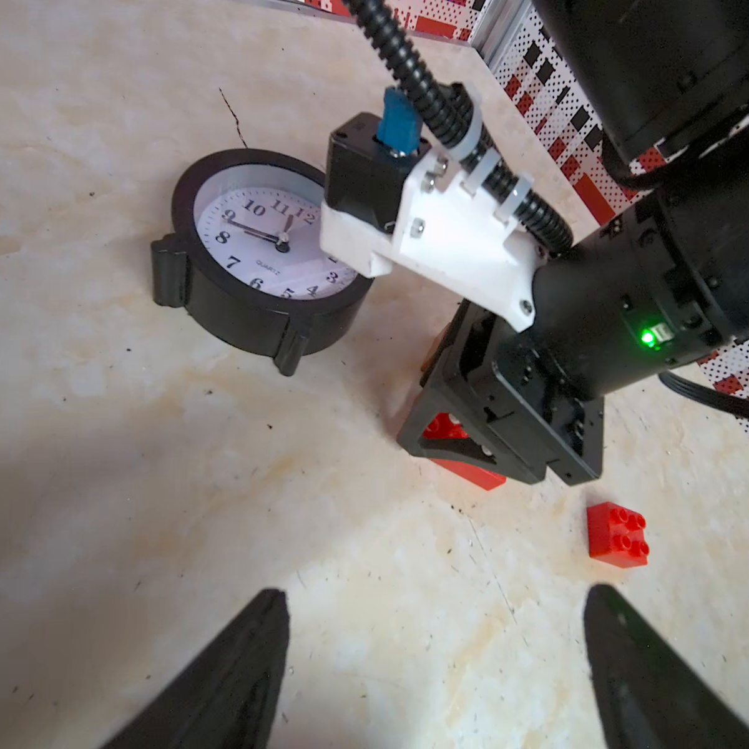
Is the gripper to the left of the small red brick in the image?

yep

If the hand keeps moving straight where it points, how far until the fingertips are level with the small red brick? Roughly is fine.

5 inches

